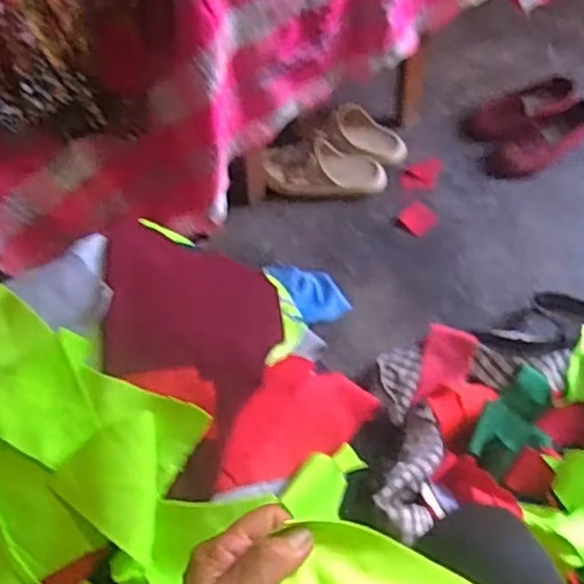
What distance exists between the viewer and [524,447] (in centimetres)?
93.5

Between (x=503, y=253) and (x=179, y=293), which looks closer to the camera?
(x=179, y=293)

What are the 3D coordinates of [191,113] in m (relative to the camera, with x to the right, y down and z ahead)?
(-0.123, -0.218, 0.864)

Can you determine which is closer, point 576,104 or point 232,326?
point 232,326

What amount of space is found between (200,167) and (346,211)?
408 mm

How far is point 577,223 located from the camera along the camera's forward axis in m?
1.264

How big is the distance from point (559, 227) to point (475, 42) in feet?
1.848

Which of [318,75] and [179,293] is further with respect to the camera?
[318,75]

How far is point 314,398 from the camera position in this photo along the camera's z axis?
1.701ft

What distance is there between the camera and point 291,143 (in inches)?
49.53

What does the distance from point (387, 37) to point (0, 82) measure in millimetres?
490

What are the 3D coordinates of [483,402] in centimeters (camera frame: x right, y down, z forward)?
(26.0, 14.9, 95.3)

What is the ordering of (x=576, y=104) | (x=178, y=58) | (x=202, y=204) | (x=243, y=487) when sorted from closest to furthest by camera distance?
(x=243, y=487) → (x=178, y=58) → (x=202, y=204) → (x=576, y=104)

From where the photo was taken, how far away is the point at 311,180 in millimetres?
1235

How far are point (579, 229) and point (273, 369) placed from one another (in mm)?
939

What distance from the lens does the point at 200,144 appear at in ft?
2.907

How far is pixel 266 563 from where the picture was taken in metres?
0.329

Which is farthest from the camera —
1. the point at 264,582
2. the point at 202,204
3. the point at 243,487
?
the point at 202,204

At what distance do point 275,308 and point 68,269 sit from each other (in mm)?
164

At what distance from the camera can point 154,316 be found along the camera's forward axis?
521mm

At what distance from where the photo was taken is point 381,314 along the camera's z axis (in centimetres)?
112.8

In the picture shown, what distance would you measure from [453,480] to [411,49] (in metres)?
0.585

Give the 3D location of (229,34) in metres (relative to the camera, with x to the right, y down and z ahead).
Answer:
(-0.072, -0.299, 0.823)
